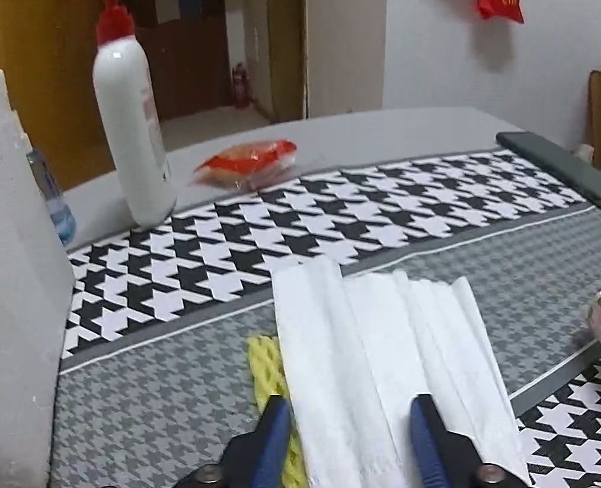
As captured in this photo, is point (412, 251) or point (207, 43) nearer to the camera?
point (412, 251)

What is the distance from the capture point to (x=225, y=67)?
132.19 inches

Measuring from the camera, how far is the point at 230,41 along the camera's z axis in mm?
3217

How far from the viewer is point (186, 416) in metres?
0.144

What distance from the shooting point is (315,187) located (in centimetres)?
29.7

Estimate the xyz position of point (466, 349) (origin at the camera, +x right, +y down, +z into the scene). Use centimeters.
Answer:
(7.2, 4.5, 14.3)

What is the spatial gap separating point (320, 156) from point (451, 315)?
0.758ft

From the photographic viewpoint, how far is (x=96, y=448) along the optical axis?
0.428 ft

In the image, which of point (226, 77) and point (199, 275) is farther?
point (226, 77)

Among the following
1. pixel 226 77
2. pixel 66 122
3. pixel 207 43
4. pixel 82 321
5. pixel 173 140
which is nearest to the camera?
pixel 82 321

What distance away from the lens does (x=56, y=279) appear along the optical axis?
0.199m

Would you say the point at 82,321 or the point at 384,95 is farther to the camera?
the point at 384,95

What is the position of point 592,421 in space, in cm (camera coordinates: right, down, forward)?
(13.4, 7.7, 11.3)

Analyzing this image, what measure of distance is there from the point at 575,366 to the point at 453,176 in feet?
0.682

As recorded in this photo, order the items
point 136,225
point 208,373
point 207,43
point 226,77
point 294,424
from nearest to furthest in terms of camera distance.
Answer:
point 294,424, point 208,373, point 136,225, point 207,43, point 226,77

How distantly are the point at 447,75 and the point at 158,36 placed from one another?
2.923 m

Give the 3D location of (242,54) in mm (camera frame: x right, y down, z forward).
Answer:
(-629, -1938, 3331)

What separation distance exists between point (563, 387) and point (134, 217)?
305 mm

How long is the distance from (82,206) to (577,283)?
43.8cm

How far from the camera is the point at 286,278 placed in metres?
0.170

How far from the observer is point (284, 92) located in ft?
8.650

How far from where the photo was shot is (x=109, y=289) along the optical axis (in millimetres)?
220

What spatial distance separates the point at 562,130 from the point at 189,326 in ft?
7.093
